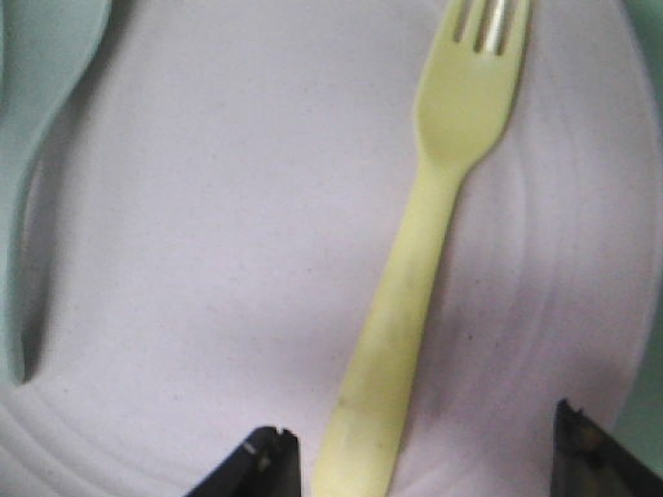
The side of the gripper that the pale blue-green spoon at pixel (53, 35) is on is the left.
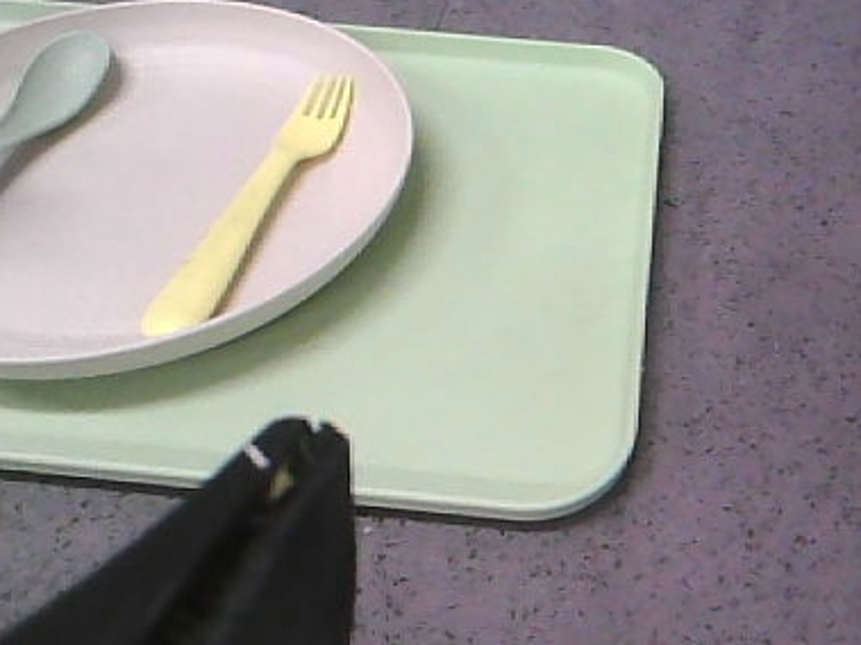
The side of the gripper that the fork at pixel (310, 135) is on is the left.
